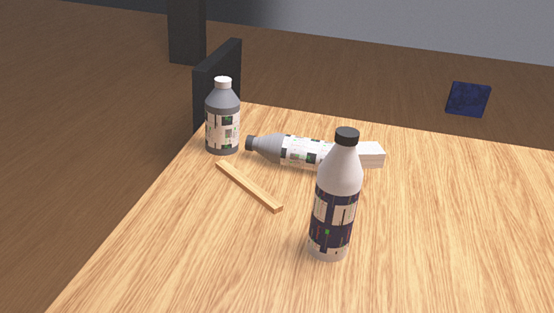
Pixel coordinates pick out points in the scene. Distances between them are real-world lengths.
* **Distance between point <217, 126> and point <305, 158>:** 16.9 cm
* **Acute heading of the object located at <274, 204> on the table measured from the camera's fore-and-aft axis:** 43°
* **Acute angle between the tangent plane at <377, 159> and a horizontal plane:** 90°
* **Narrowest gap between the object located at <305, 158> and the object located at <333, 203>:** 14.9 cm
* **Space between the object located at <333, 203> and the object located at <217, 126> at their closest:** 26.2 cm
